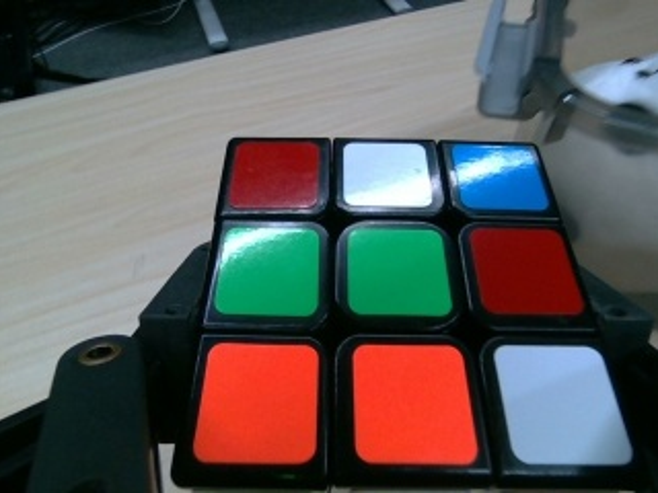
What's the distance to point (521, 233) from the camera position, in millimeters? 65 mm
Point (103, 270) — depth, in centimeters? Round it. 27 cm
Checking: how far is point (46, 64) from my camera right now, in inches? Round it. 61 in
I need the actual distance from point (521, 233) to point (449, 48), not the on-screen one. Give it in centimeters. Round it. 42 cm
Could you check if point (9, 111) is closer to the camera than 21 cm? No
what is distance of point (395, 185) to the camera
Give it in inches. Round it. 3 in
